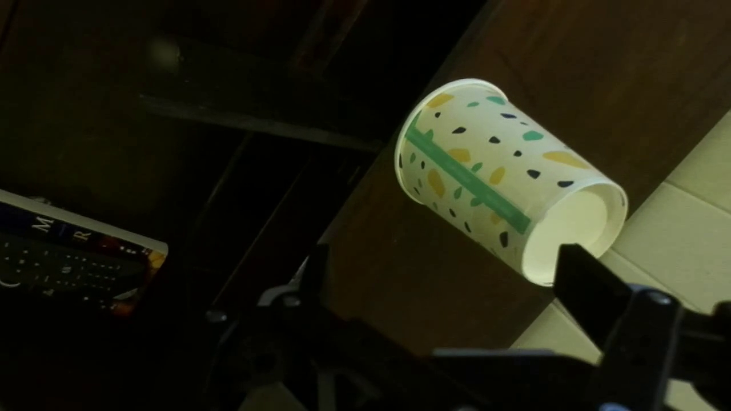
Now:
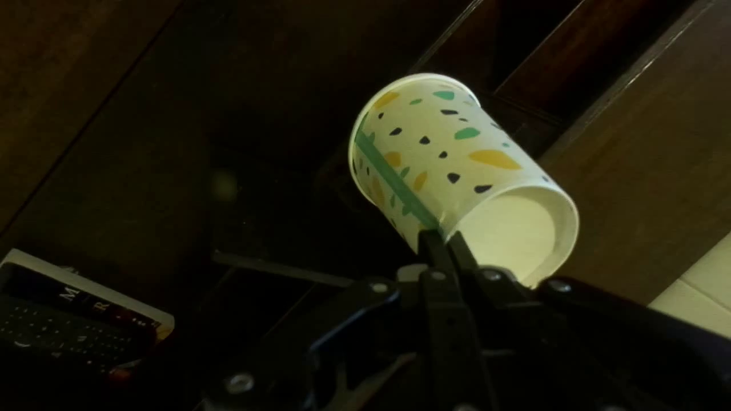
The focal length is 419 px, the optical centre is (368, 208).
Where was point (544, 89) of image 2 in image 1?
out of view
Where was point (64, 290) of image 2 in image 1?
[36, 220]
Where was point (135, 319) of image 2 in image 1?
[123, 248]
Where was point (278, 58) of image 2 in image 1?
out of view
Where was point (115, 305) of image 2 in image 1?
[98, 233]
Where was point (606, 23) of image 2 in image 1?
out of view
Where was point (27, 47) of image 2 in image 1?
out of view
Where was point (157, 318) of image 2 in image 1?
[148, 245]
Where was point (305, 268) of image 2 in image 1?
[263, 117]
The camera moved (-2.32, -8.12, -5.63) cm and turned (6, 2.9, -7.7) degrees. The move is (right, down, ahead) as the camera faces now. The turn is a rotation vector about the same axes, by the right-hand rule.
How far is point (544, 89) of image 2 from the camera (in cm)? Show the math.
Same point in image 1: out of view, so can't triangulate
Depth ≈ 41.8 cm
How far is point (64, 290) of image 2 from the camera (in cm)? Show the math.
Same point in image 1: (36, 220)
Lens distortion: small
Corrected for the turn = (36, 220) rotated by (-6, -2.9, 7.7) degrees = (-3, 217)
Disparity in y = 217 − 290 = -73 px
Pixels from centre = 217 − 208 = 9 px
Depth = (focal length × move down − pixels from centre × move ahead) ÷ disparity = (419 × (-8.12) − 9 × (-5.63)) ÷ (-73) = (-3402.28 − (-50.67)) ÷ (-73) = -3351.61 ÷ (-73) = 45.9 cm
